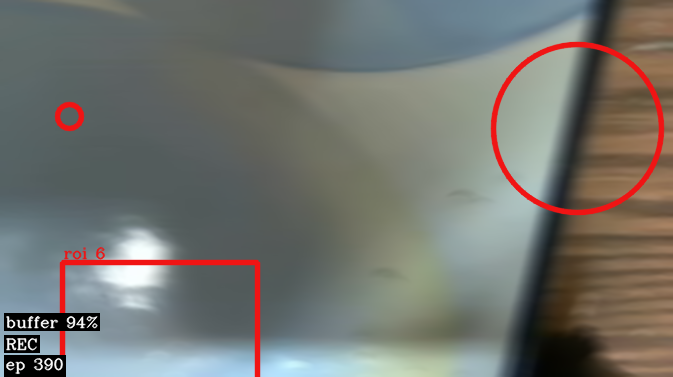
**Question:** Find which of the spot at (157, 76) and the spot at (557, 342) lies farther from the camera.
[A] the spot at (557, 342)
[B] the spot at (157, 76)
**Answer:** A

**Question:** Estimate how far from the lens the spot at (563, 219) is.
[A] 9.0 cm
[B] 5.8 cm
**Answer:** A

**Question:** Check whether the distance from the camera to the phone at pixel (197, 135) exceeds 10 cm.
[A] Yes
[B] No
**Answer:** B

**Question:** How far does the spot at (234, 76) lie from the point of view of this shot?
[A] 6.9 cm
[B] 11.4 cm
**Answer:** A

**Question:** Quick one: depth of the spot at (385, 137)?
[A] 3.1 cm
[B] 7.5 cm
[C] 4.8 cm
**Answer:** B

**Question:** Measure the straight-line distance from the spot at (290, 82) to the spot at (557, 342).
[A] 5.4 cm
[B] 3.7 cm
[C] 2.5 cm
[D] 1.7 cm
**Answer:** A

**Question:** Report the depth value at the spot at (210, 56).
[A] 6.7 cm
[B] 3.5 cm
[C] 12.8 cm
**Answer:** A

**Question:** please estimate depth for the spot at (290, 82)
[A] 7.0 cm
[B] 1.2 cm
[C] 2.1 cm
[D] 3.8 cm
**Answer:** A

